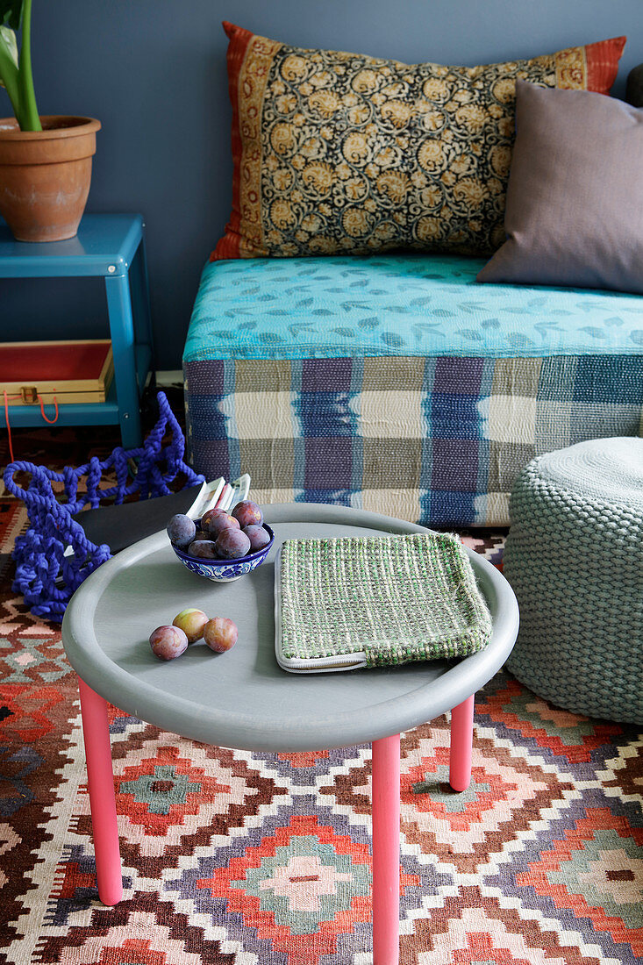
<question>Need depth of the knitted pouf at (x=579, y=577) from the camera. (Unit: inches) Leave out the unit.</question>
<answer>78.5</answer>
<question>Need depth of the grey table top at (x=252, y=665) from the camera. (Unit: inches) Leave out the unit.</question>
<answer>63.7</answer>
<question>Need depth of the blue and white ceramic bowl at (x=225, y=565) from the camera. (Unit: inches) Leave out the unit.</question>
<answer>68.3</answer>
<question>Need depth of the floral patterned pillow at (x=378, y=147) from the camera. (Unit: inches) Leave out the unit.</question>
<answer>114.3</answer>
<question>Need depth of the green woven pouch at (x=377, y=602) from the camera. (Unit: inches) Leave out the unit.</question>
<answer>66.0</answer>
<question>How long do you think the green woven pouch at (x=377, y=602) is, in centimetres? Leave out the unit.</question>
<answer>25.4</answer>
